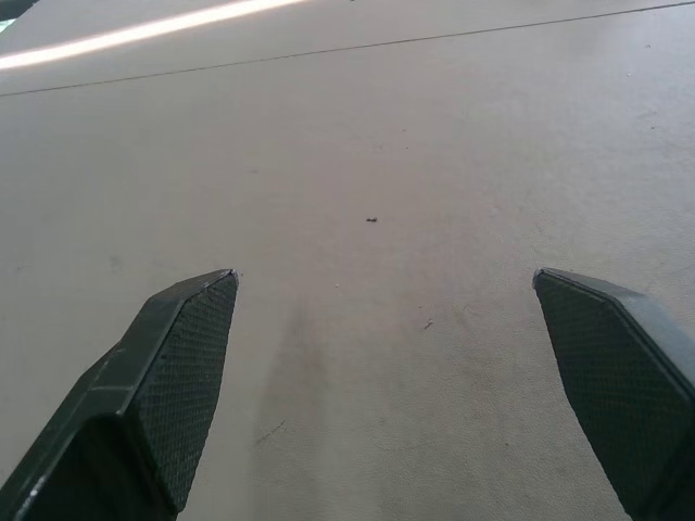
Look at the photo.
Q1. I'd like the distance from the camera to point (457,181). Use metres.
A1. 0.17 m.

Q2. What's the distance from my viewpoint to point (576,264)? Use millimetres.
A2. 134 mm.

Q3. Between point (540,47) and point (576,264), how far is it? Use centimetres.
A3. 15 cm.

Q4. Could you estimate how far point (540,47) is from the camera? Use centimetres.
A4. 23 cm.

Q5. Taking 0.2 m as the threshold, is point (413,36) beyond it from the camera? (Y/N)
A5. Y.

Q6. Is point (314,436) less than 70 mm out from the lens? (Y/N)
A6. N.

